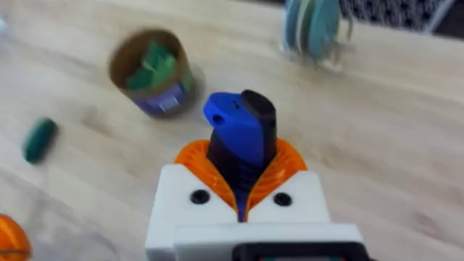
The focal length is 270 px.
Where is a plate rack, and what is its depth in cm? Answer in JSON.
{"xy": [333, 65], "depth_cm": 50.3}
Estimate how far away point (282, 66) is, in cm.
53.3
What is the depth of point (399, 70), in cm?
49.3
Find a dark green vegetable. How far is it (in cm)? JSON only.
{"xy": [38, 139], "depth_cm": 51.3}
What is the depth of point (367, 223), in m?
0.389
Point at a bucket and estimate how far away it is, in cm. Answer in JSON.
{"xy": [156, 72], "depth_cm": 45.2}
